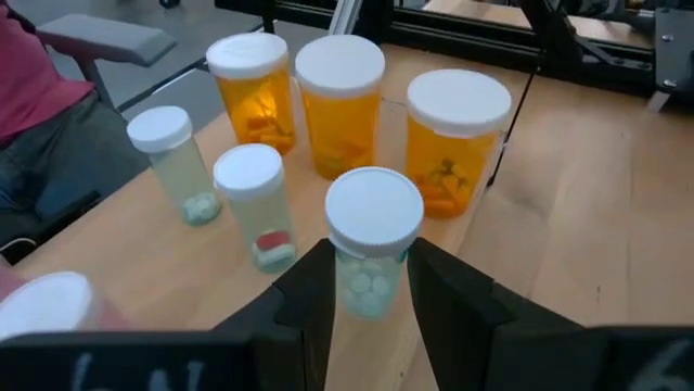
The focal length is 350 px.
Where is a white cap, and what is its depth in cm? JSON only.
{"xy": [374, 204], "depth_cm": 9.4}
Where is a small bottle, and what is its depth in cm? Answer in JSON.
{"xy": [159, 129], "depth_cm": 15.5}
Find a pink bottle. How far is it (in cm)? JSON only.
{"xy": [56, 303], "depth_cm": 9.7}
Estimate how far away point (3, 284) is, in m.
0.12
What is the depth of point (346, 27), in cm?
39.3
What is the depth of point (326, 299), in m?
0.08
